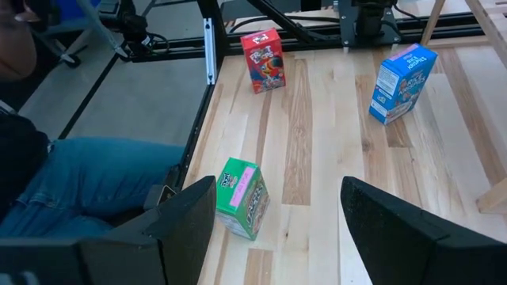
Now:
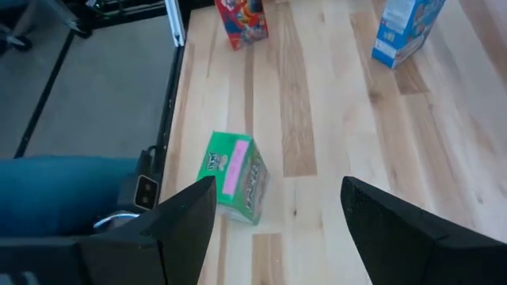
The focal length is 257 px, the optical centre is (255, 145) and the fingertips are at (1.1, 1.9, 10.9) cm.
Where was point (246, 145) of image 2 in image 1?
[253, 171]
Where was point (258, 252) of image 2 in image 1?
[252, 264]
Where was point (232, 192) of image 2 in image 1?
[237, 205]
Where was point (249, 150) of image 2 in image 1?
[255, 175]
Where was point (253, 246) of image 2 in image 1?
[248, 258]
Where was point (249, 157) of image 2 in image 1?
[254, 181]
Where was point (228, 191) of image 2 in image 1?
[234, 203]
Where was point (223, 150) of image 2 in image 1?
[235, 172]
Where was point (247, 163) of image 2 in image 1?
[252, 185]
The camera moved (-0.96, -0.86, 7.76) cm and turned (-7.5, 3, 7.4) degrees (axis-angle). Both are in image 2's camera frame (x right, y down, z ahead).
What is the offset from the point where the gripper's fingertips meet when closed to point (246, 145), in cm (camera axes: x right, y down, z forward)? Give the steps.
Same point in image 1: (253, 171)
Lens distortion: small
Corrected for the turn = (253, 171) rotated by (7.5, -3, -7.4) degrees = (241, 138)
Disparity in y = 138 - 145 = -7 px, too small to triangulate
Estimated depth ≈ 25.7 cm
Right of the camera = (x - centre x) × depth / focal length = (246 - 255) × 25.7 / 257 = -0.9 cm
Down from the camera = (y - centre y) × depth / focal length = (145 - 145) × 25.7 / 257 = 0.0 cm
Offset = (right, down, depth) - fingertips = (-0.9, 0.0, 25.7) - (1.1, 1.9, 10.9) = (-2.0, -1.9, 14.8) cm
Between the fingers? no
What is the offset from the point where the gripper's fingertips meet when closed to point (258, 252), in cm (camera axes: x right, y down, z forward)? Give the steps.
Same point in image 1: (252, 264)
Lens distortion: small
Corrected for the turn = (252, 264) rotated by (7.5, -3, -7.4) degrees = (252, 226)
Disparity in y = 226 - 252 = -26 px
Pixels from centre = 226 - 145 = 81 px
Depth = (focal length × move down - pixels from centre × move ahead) / disparity = (257 × (-0.86) - 81 × 7.76) / (-26) = (-221.02 - 628.56) / (-26) = -849.58 / (-26) = 32.7 cm
Right of the camera = (x - centre x) × depth / focal length = (258 - 255) × 32.7 / 257 = 0.4 cm
Down from the camera = (y - centre y) × depth / focal length = (252 - 145) × 32.7 / 257 = 13.6 cm
Offset = (right, down, depth) - fingertips = (0.4, 13.6, 32.7) - (1.1, 1.9, 10.9) = (-0.7, 11.7, 21.8) cm
Between the fingers? no
